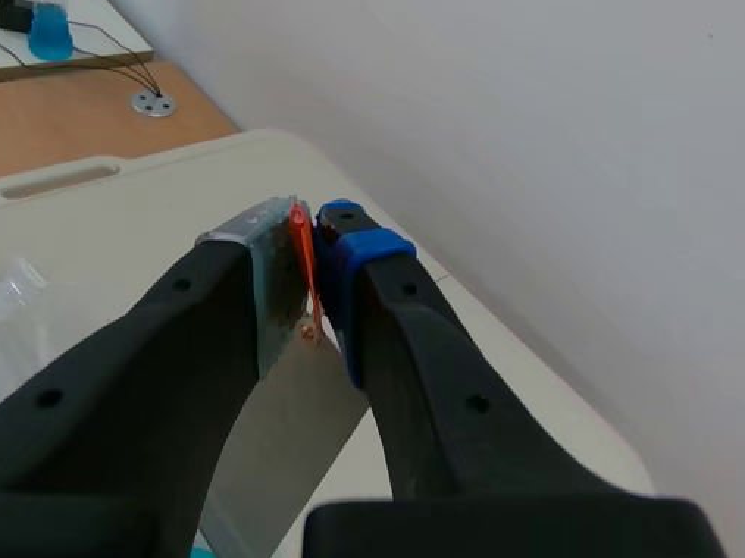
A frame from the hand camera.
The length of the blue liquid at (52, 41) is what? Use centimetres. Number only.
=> 9.2
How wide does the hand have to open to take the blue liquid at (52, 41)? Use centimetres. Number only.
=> 6.1
